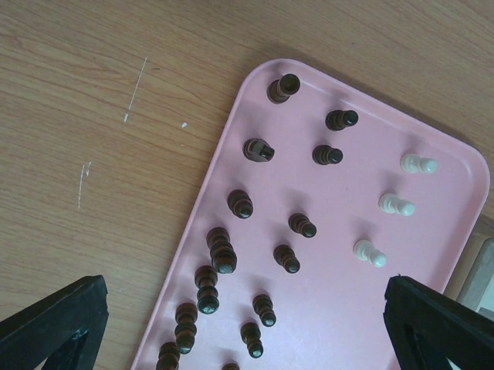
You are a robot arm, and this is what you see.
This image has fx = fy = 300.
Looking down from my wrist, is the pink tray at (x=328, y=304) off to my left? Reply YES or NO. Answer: NO
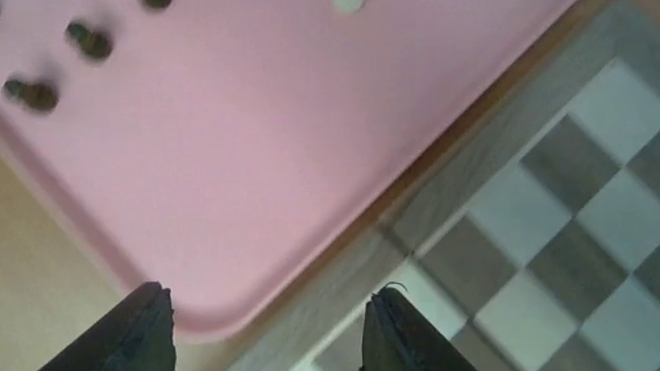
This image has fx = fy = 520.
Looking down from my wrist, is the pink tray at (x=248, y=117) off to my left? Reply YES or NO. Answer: YES
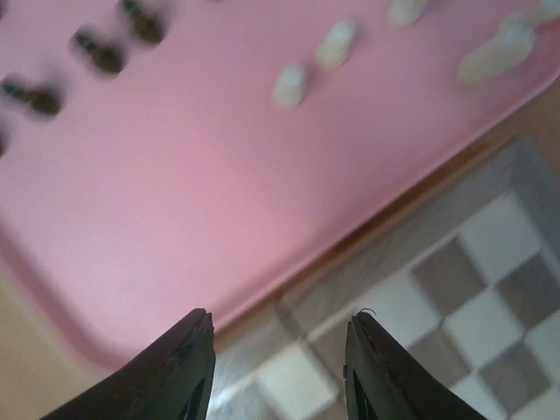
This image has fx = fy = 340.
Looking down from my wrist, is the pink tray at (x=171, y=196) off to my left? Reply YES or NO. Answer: YES
